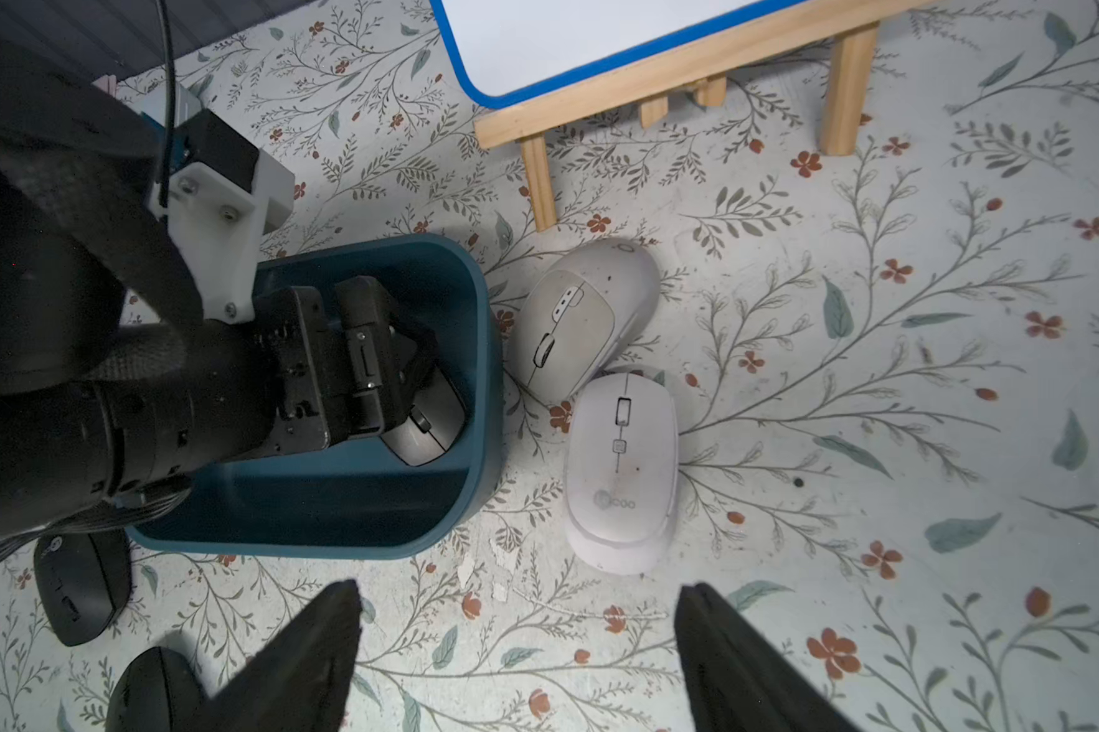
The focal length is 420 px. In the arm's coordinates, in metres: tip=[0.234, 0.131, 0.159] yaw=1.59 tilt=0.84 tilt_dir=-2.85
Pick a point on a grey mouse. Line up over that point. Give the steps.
Grey mouse: at (421, 439)
Spot straight below the gripper: (596, 559)
Error right in the picture ≈ -0.101 m
Error up in the picture ≈ 0.059 m
Picture right, in the arm's axes = (cos(yaw), sin(yaw)) = (cos(1.59), sin(1.59)) = (-0.019, 1.000)
Picture up, in the arm's axes = (-sin(yaw), cos(yaw)) = (-1.000, -0.019)
Move = error right × picture right + error up × picture up = -0.101 × (-0.019, 1.000) + 0.059 × (-1.000, -0.019) = (-0.057, -0.102) m
New position = tip + move = (0.234, 0.131) + (-0.057, -0.102) = (0.177, 0.029) m
Distance to move = √((-0.057)² + (-0.102)²) = 0.117 m
Lined up already (within 0.02 m)? 0.117 ≥ 0.02, so no
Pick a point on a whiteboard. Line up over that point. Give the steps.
Whiteboard: at (525, 48)
Spot straight below the gripper: (596, 559)
Error right in the picture ≈ -0.013 m
Error up in the picture ≈ 0.225 m
Picture right, in the arm's axes = (cos(yaw), sin(yaw)) = (cos(1.59), sin(1.59)) = (-0.019, 1.000)
Picture up, in the arm's axes = (-sin(yaw), cos(yaw)) = (-1.000, -0.019)
Move = error right × picture right + error up × picture up = -0.013 × (-0.019, 1.000) + 0.225 × (-1.000, -0.019) = (-0.225, -0.017) m
New position = tip + move = (0.234, 0.131) + (-0.225, -0.017) = (0.009, 0.114) m
Distance to move = √((-0.225)² + (-0.017)²) = 0.226 m
Lined up already (within 0.02 m)? 0.226 ≥ 0.02, so no
